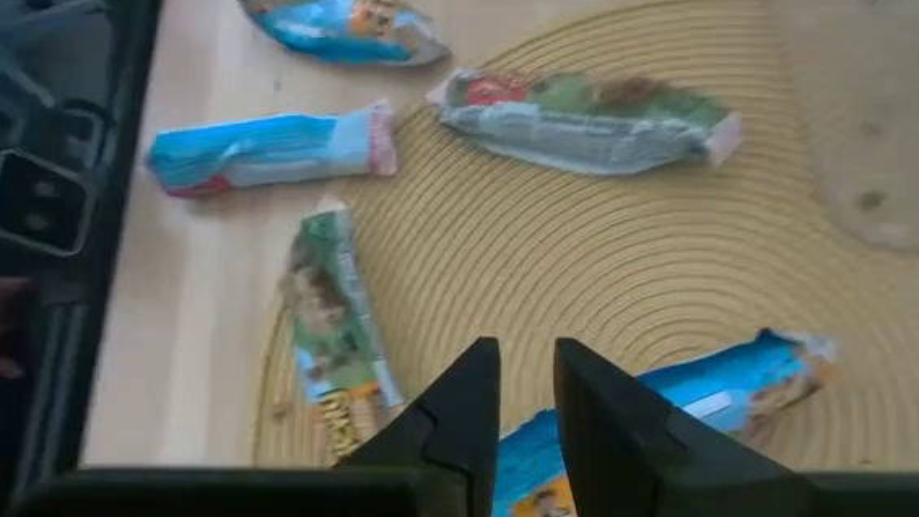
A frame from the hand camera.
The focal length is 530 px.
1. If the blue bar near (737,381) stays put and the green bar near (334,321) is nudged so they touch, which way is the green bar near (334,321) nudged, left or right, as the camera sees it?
right
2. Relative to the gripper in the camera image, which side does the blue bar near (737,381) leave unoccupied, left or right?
left
